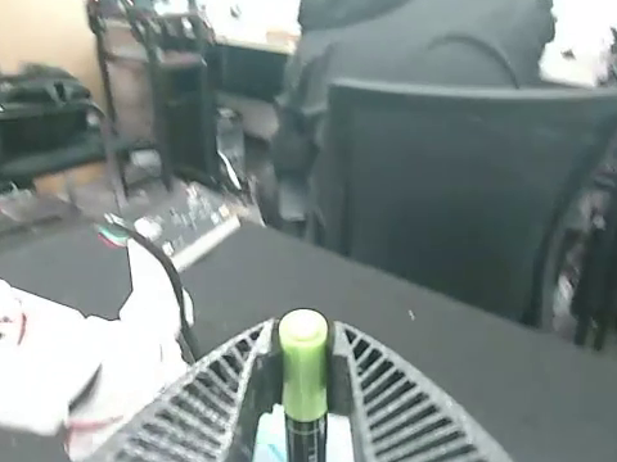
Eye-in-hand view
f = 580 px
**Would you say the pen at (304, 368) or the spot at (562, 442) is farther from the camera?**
The spot at (562, 442).

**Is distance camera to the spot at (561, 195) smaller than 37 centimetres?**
No.

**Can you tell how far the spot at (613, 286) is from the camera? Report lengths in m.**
1.49 metres.

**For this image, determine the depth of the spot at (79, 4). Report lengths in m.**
2.56 metres.

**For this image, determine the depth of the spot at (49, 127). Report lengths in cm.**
208 centimetres.

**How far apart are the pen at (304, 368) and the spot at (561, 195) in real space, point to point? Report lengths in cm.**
73 centimetres.

